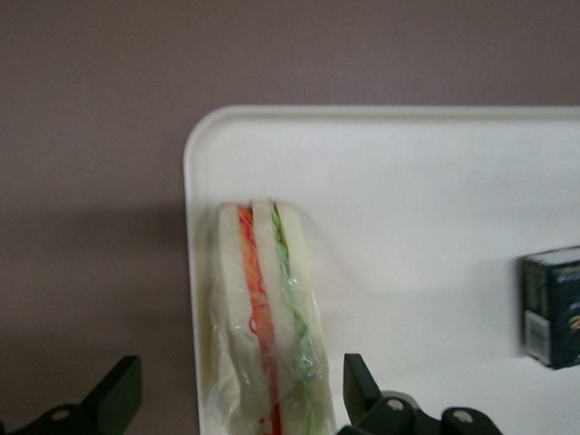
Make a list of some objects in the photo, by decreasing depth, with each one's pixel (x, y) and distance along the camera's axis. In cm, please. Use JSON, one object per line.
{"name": "white tray", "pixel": [417, 222], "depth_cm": 23.8}
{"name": "small black box", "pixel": [551, 279], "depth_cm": 22.4}
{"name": "wrapped sandwich", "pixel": [270, 365], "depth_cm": 16.6}

